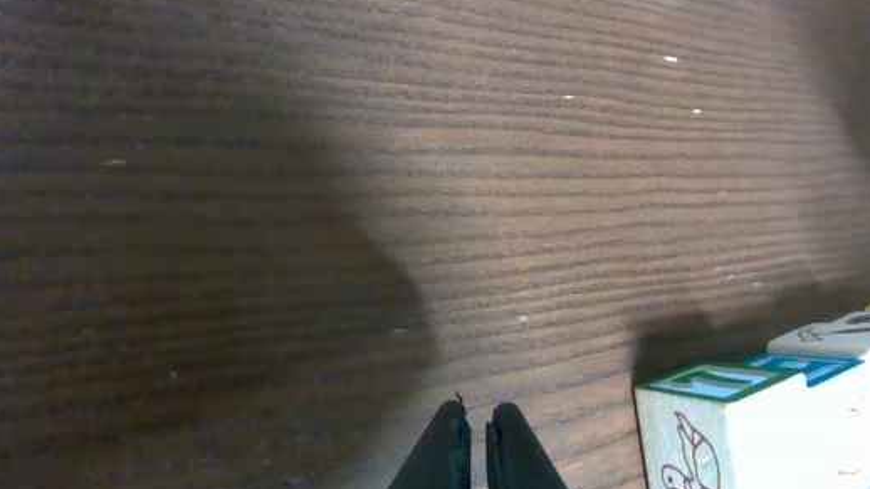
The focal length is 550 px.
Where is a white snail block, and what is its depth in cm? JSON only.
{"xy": [746, 452], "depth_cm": 12.1}
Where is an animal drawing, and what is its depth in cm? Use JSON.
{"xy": [694, 486], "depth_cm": 12.9}
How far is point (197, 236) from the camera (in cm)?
9.5
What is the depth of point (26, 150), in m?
0.084
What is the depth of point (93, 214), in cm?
8.8
